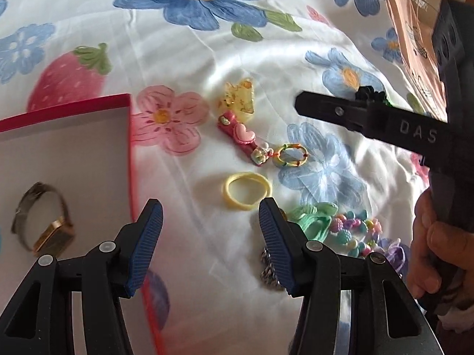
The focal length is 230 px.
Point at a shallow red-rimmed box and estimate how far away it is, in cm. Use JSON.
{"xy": [75, 147], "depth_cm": 17.2}
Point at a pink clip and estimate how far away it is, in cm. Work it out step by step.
Pixel: (235, 129)
Endpoints: (221, 115), (266, 159)
Apparent size = √((266 − 221)² + (159 − 115)²) = 63 px
Actual size ≈ 5.8 cm
Depth = focal length × actual size / apparent size = 230 × 5.8 / 63 = 21.2 cm
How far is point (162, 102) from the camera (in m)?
0.215
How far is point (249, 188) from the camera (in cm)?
18.2
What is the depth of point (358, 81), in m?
0.308
